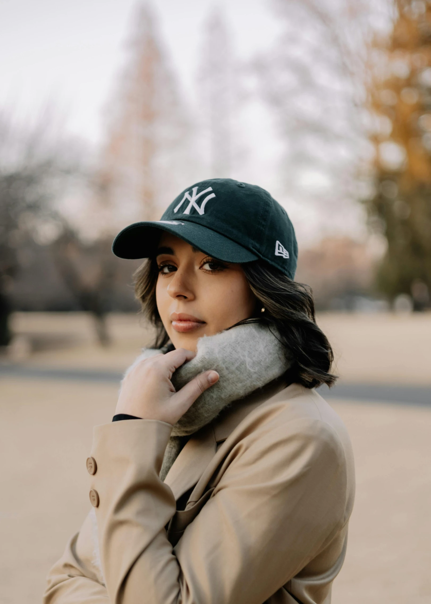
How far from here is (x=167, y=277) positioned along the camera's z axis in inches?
53.9

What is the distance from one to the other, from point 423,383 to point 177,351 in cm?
938

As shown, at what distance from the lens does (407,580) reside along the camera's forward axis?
3.10 metres

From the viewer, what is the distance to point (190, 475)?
1.22 meters

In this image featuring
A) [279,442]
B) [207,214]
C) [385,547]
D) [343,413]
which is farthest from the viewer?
[343,413]

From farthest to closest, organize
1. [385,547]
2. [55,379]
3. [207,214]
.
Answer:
[55,379], [385,547], [207,214]

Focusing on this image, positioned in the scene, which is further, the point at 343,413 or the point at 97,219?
the point at 97,219

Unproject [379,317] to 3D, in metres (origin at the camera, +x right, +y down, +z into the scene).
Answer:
(6.09, 0.58, 20.09)

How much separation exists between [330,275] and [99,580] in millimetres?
27423

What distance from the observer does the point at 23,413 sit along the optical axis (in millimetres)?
7949

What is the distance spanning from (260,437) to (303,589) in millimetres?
316

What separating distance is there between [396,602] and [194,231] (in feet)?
8.49

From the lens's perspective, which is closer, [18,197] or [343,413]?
[343,413]

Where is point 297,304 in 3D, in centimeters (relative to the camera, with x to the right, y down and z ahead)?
(19, 1, 128)

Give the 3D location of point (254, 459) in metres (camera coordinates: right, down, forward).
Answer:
(0.08, 0.30, 1.04)

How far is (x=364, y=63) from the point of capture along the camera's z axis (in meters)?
11.8

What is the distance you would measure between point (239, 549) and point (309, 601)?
10.9 inches

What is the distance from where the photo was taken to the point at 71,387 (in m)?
10.1

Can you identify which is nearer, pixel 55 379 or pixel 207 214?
pixel 207 214

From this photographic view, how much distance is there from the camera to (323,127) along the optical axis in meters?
14.1

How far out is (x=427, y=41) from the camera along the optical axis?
10.2 meters

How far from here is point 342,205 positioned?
15.3 m

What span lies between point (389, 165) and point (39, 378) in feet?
33.7
